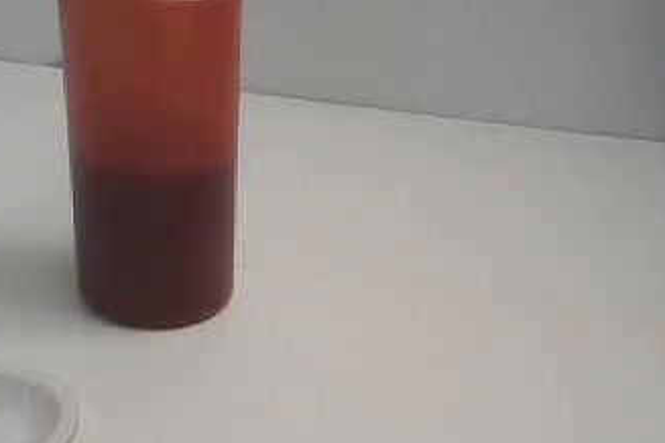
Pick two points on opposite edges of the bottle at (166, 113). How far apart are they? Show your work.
True span ≈ 6.6 cm
Opposite edges: (68, 113), (236, 113)
Apparent span = 236 - 68 = 168 px
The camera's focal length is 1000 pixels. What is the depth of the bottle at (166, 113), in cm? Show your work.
Depth = focal length · true span / apparent span = 1000 · 6.6 / 168 = 39.3 cm
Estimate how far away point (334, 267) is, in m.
0.525
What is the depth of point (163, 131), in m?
0.385
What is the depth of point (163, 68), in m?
0.371
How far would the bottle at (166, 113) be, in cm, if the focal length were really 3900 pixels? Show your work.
Depth = focal length · true span / apparent span = 3900 · 6.6 / 168 = 153.2 cm
